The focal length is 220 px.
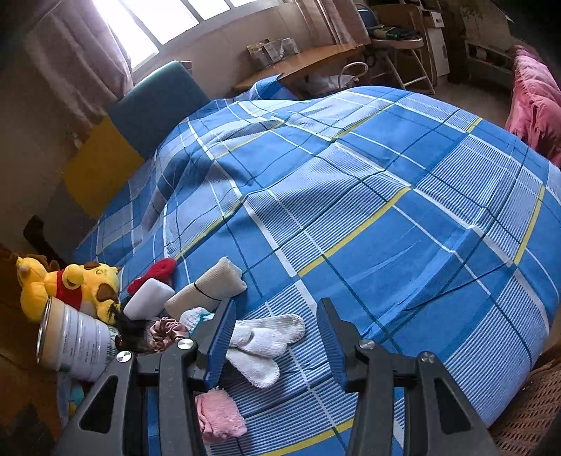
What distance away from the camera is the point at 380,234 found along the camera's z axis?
0.661 feet

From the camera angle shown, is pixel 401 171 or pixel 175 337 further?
pixel 401 171

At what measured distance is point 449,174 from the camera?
18.9 cm

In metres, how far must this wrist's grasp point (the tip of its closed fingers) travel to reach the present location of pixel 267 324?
0.078

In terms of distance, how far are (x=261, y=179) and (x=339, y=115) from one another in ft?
0.654

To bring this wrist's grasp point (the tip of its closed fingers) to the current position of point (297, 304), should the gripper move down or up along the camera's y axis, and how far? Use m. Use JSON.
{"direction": "down", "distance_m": 0.022}

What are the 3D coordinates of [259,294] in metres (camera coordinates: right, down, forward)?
(-0.018, 0.054, 0.232)

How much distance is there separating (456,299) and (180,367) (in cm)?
20.0

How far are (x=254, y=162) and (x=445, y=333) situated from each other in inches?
14.69

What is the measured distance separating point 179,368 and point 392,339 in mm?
156

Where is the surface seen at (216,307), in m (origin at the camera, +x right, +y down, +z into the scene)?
(-0.071, 0.075, 0.245)

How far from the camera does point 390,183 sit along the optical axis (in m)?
0.225

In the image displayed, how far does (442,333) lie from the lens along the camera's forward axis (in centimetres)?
12.5

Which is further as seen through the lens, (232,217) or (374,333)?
(232,217)

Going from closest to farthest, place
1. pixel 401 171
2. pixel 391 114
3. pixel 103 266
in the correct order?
pixel 401 171, pixel 391 114, pixel 103 266

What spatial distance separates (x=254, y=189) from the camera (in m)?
0.326

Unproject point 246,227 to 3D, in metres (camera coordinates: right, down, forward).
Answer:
(-0.040, -0.025, 0.295)

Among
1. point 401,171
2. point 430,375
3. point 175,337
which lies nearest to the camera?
point 430,375

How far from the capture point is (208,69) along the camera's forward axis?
836 millimetres

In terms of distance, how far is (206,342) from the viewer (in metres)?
0.079

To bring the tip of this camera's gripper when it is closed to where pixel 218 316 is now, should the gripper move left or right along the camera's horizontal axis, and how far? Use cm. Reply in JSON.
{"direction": "left", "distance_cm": 2.9}

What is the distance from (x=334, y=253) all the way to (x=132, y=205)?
27.85 inches

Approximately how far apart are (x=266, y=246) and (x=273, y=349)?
128mm

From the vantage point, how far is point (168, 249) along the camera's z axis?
1.180 ft

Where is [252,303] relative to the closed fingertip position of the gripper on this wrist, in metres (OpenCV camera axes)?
(-0.026, 0.028, 0.101)

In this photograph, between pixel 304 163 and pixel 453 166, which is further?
pixel 304 163

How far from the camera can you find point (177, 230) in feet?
1.233
